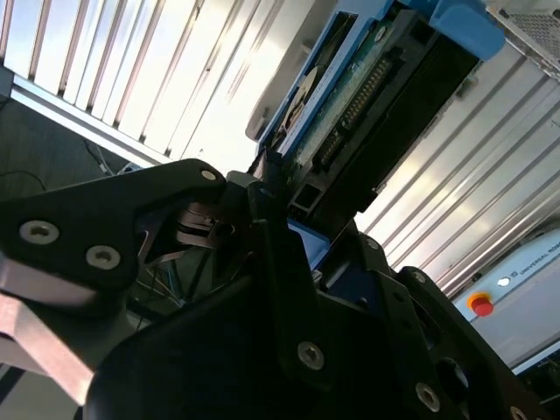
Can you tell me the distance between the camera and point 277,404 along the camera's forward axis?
62 mm

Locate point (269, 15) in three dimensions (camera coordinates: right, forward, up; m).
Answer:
(-0.011, 0.403, 0.225)

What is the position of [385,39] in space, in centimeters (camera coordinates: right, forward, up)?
(3.4, 10.9, 5.3)

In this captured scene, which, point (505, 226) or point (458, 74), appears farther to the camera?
point (505, 226)

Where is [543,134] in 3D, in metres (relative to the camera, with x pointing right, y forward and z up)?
(0.349, 0.450, 0.096)

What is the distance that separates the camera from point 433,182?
495 millimetres

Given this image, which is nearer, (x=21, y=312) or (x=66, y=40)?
(x=21, y=312)

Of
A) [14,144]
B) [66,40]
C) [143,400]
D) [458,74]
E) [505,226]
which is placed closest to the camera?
[143,400]

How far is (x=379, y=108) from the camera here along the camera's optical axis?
113 mm

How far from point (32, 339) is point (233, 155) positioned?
1.441 ft

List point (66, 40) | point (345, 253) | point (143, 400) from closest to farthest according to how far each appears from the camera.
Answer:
1. point (143, 400)
2. point (345, 253)
3. point (66, 40)

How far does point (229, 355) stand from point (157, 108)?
1.508 feet

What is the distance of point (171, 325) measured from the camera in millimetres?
67

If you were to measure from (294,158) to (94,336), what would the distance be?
0.331 ft

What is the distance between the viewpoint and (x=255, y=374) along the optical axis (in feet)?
0.216

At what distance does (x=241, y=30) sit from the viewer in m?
0.413

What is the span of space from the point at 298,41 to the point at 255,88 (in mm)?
79

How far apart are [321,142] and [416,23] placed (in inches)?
1.80

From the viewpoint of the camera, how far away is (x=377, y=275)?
107 millimetres

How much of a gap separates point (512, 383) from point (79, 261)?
11.0 cm

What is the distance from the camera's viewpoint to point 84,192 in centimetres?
8.3

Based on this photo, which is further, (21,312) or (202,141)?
(202,141)

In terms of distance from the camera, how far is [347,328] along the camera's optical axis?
3.44 inches
